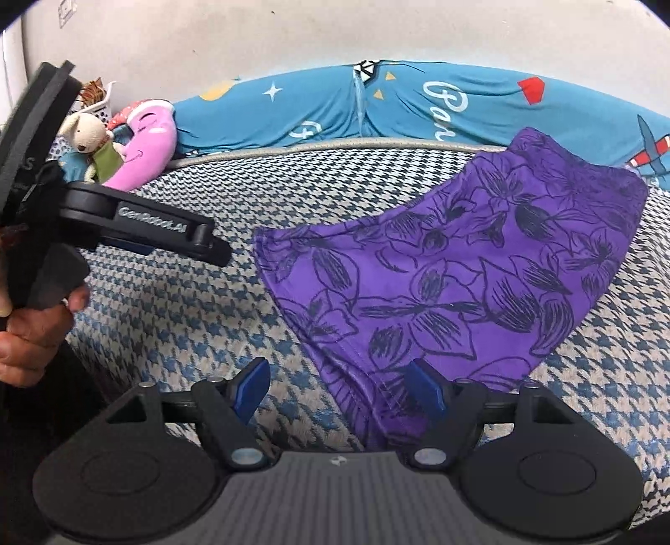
Compute the depth of the small bunny toy located at (x=90, y=138) in camera coordinates. Around 52.9 centimetres.
depth from camera for pixel (x=232, y=74) The depth is 65.0 centimetres.
The white basket located at (x=100, y=105) and pixel (x=606, y=328): which of them is farther from the lens? The white basket located at (x=100, y=105) is the farther one.
Nearer to camera: pixel (x=177, y=496), or pixel (x=351, y=143)? Pixel (x=177, y=496), I think.
Taking 100 centimetres as the threshold, is pixel (x=343, y=141) beyond it from the camera? Reply YES or NO. NO
Find the distance between pixel (x=581, y=232) and the camera. Roughly 25.0 centimetres from the viewpoint.
